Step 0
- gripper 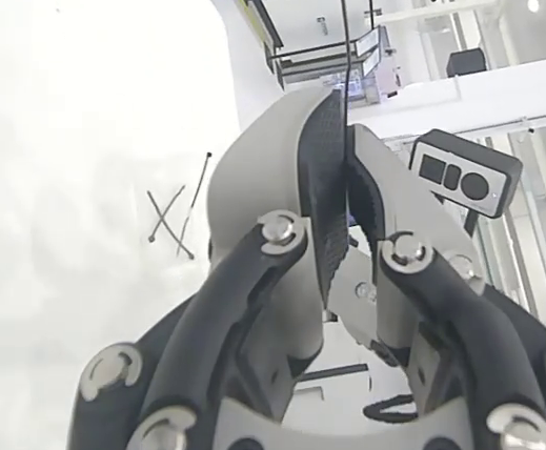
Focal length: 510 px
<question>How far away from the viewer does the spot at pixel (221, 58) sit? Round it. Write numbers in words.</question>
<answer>Seventy centimetres</answer>
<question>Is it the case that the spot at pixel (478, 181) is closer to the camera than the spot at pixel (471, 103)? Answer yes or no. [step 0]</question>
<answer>Yes</answer>
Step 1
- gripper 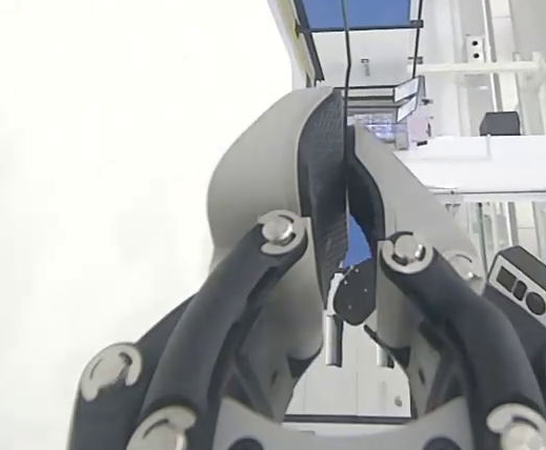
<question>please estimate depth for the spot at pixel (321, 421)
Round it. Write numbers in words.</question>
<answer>One hundred sixteen centimetres</answer>
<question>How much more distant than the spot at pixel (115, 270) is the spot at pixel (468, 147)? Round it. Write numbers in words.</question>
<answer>Three hundred forty-six centimetres</answer>
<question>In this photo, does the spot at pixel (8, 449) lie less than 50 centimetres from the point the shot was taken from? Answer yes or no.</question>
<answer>Yes</answer>
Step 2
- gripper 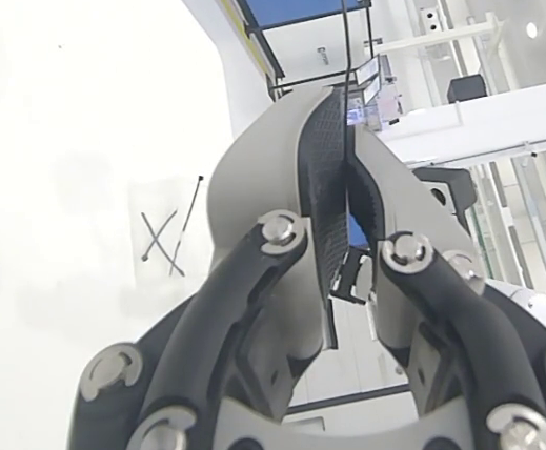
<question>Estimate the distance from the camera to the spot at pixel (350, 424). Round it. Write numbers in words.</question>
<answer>One hundred fifteen centimetres</answer>
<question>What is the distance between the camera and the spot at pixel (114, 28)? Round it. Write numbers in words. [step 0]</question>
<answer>Forty-one centimetres</answer>
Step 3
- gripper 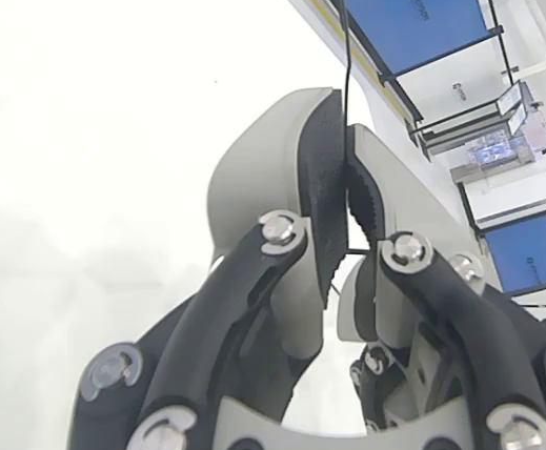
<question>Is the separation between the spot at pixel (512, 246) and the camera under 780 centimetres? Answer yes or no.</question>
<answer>Yes</answer>
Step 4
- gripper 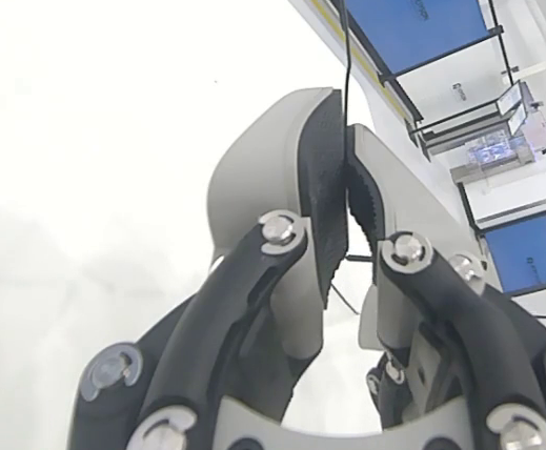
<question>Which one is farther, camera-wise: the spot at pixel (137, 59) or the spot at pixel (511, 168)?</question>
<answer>The spot at pixel (511, 168)</answer>
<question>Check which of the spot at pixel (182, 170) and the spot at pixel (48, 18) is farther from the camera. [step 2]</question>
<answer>The spot at pixel (182, 170)</answer>
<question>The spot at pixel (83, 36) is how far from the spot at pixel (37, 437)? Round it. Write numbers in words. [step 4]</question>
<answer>Nineteen centimetres</answer>
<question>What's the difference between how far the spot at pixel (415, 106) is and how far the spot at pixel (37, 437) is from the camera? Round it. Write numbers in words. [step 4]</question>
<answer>Three hundred fifty-one centimetres</answer>
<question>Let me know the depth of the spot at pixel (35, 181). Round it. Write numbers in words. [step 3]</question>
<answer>Twenty-two centimetres</answer>
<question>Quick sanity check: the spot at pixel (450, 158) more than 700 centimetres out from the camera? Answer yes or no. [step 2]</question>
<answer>No</answer>
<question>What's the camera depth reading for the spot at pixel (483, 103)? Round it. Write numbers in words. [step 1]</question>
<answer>Five hundred fifty-six centimetres</answer>
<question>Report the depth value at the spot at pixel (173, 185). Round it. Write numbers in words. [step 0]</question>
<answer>Fifty centimetres</answer>
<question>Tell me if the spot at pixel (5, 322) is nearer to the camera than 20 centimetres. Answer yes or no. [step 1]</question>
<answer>No</answer>
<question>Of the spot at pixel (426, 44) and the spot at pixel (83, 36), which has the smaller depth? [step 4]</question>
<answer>The spot at pixel (83, 36)</answer>
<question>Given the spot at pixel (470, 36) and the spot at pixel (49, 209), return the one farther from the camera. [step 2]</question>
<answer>The spot at pixel (470, 36)</answer>
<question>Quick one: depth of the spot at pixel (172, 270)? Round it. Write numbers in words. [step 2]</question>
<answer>Fifty-two centimetres</answer>
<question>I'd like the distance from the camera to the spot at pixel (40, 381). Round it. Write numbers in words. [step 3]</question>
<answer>Twenty-one centimetres</answer>
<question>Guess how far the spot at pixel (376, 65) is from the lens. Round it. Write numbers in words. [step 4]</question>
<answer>Three hundred twenty-six centimetres</answer>
